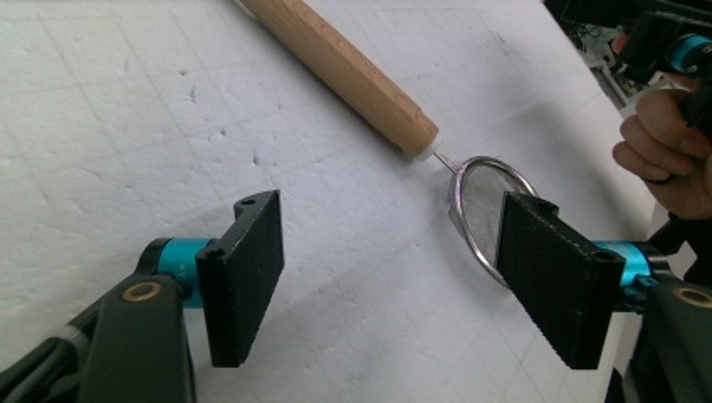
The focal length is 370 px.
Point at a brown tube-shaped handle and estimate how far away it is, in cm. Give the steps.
Position in the image: (319, 46)
Endpoints: (329, 84), (359, 52)
Size in the image = sqrt((359 - 329)^2 + (84 - 52)^2) = 44 px
Real size: about 1.9 cm
Distance = focal length * real size / size in the image = 370 * 1.9 / 44 = 16.0 cm
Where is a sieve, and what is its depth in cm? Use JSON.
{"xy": [486, 178], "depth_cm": 20.7}
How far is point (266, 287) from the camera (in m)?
0.082
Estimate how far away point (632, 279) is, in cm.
7.4
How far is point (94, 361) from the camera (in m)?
0.048
